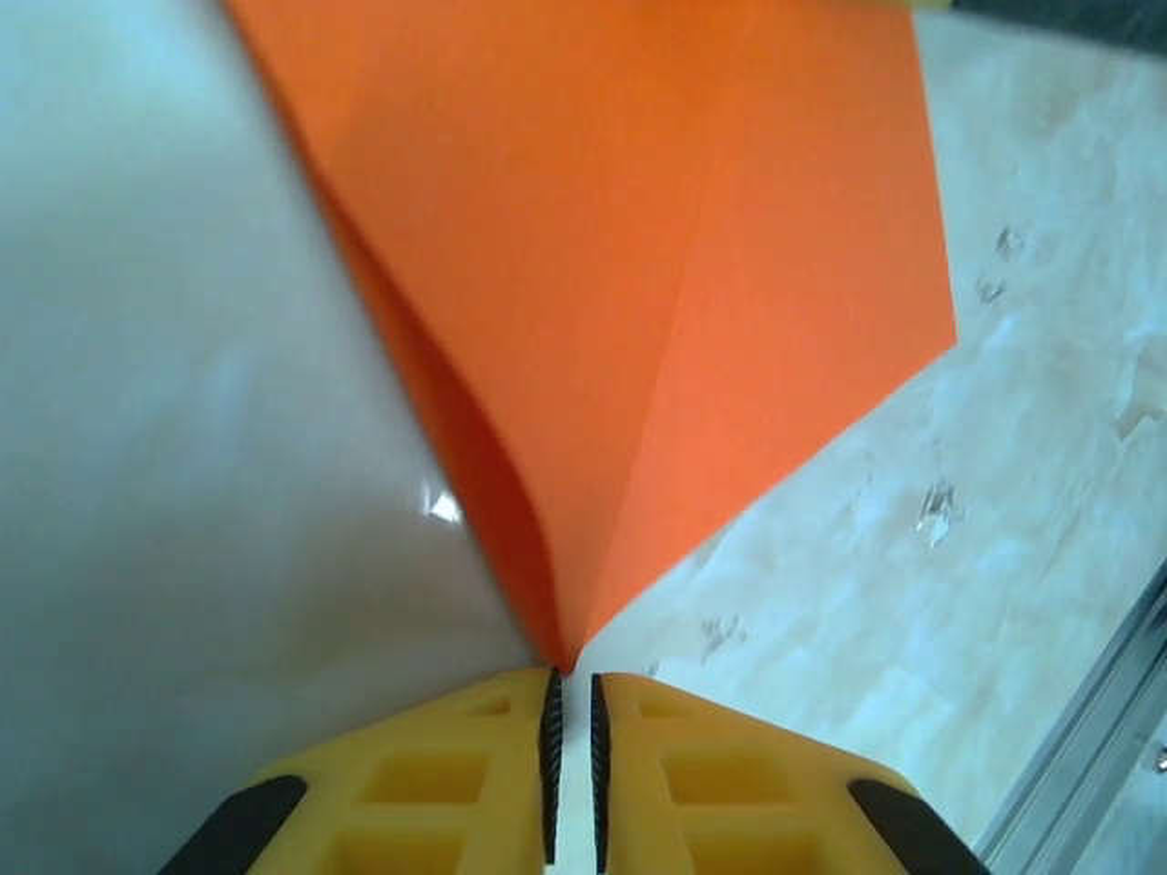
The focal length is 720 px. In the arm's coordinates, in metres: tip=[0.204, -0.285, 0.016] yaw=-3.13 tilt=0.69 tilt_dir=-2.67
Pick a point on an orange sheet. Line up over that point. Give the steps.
Orange sheet: at (639, 228)
Going straight down, the gripper lands at: (564, 696)
Offset right in the picture: about 0.009 m
Offset up in the picture: about 0.061 m
Picture right, in the arm's axes = (cos(yaw), sin(yaw)) = (cos(-3.13), sin(-3.13)) = (-1.000, -0.012)
Picture up, in the arm's axes = (-sin(yaw), cos(yaw)) = (0.012, -1.000)
Move = offset right * picture right + offset up * picture up = 0.009 * (-1.000, -0.012) + 0.061 * (0.012, -1.000) = (-0.008, -0.061) m
New position = tip + move = (0.204, -0.285) + (-0.008, -0.061) = (0.196, -0.346) m
Length of the move = sqrt((-0.008)^2 + (-0.061)^2) = 0.062 m
Already lined up (within 0.02 m)? 0.062 >= 0.02, so no
